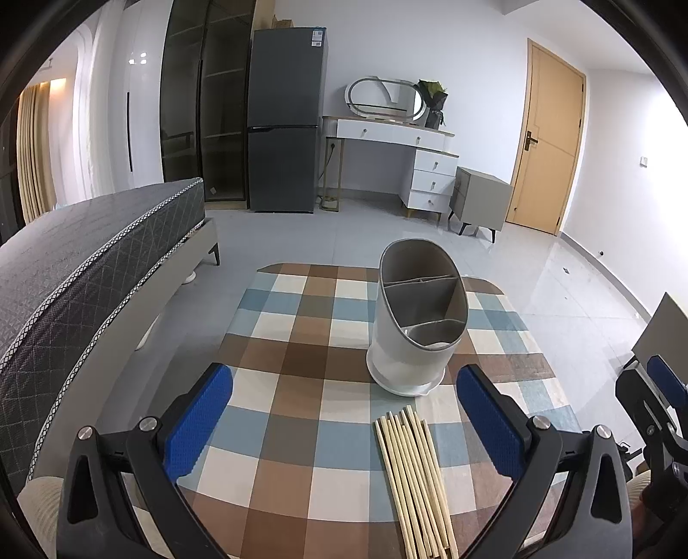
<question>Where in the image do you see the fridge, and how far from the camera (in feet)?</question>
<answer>(284, 133), 5 feet</answer>
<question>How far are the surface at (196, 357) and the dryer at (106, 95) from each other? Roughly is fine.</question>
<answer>I can't find the dryer in this picture.</answer>
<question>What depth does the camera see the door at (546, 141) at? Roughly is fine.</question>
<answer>6 feet, roughly.</answer>
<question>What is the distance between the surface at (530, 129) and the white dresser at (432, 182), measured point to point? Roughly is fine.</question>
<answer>~5 feet</answer>
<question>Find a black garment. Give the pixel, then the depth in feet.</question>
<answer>This image doesn't seem to have a black garment in it.</answer>
